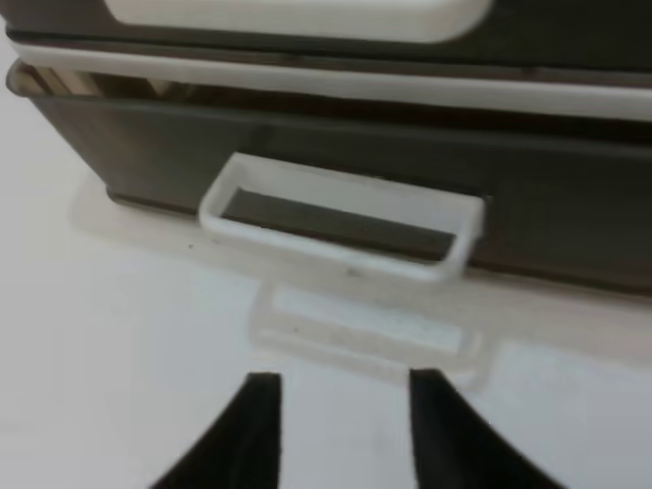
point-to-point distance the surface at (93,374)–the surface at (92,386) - 0.6 centimetres
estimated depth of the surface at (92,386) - 26.4 centimetres
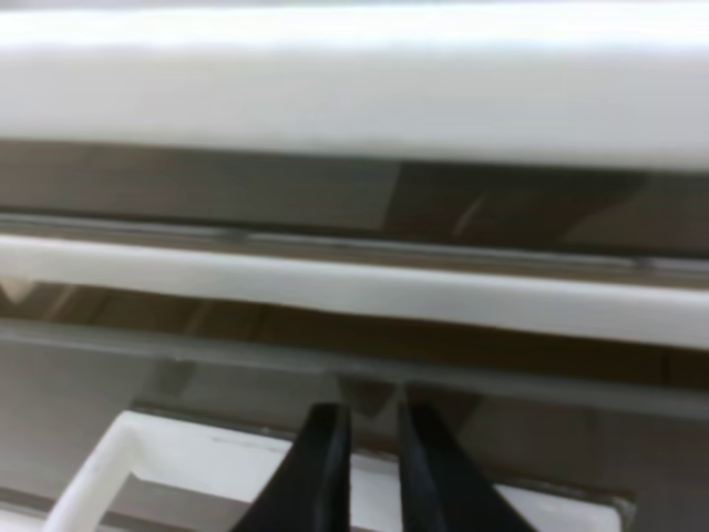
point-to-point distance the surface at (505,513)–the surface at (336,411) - 3.7 centimetres
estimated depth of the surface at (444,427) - 10.4 centimetres
